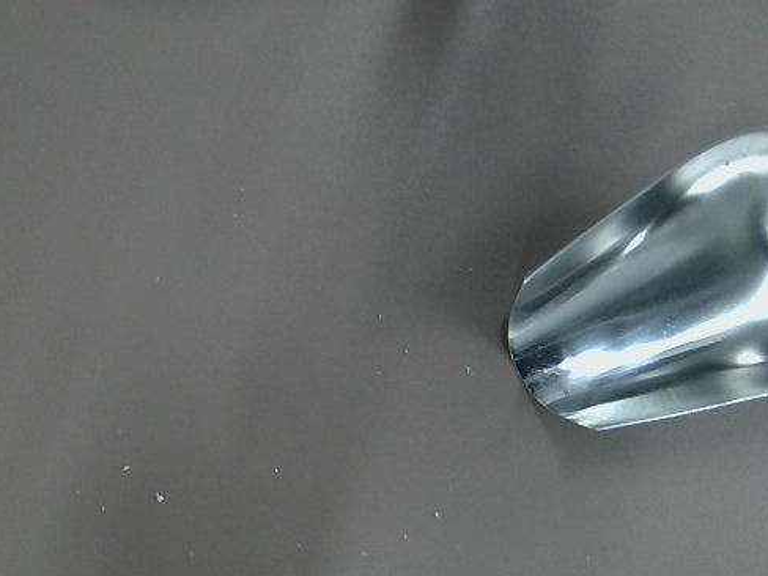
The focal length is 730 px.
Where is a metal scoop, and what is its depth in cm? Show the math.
Position in the image: (683, 307)
Edge pixels: (654, 185), (704, 408)
Size in pixels = √((704 − 654)² + (408 − 185)²) = 229 px
Physical size ≈ 9.4 cm
Distance = focal length × physical size ÷ size in pixels = 730 × 9.4 ÷ 229 = 30.0 cm
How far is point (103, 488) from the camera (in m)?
0.316
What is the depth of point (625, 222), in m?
0.302
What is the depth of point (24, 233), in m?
0.324
